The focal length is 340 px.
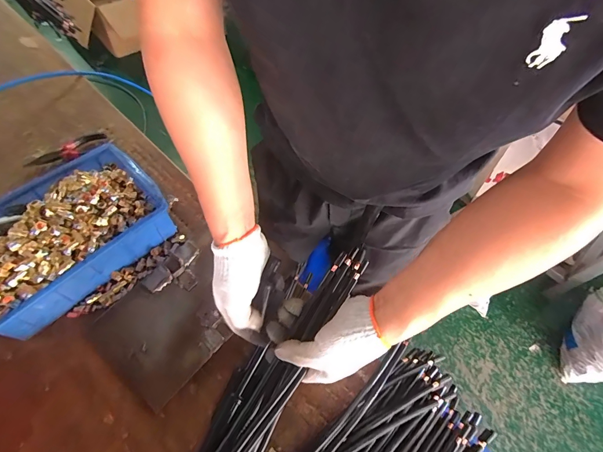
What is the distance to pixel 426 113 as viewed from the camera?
26.6 centimetres

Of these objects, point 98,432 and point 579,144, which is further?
point 98,432

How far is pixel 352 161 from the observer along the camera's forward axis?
36.3 cm

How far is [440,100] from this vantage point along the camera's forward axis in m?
0.25

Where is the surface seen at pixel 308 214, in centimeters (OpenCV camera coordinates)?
(1.3, -2.0, 60.7)

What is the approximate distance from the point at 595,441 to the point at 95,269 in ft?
5.35

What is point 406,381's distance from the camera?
50.0 centimetres

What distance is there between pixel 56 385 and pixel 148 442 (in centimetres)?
16.1

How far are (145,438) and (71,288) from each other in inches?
9.45

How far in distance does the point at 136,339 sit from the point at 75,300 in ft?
0.41

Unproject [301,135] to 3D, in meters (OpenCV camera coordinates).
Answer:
(0.001, -0.099, 0.372)

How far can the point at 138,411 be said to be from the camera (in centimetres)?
48.4

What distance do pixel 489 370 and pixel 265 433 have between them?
3.910 ft

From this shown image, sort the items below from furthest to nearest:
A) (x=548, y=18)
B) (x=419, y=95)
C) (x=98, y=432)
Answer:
(x=98, y=432), (x=419, y=95), (x=548, y=18)

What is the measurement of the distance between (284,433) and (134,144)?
2.060 ft

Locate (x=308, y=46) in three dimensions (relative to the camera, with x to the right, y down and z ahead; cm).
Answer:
(0.6, -14.0, 26.4)

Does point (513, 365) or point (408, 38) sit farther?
point (513, 365)

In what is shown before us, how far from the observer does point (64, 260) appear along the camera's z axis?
49.6 centimetres

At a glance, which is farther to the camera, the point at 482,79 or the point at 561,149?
the point at 561,149

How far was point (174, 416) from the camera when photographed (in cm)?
47.9

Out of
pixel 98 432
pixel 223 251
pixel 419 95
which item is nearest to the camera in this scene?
pixel 419 95

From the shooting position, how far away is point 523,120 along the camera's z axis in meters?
0.24

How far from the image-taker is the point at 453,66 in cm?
22.3
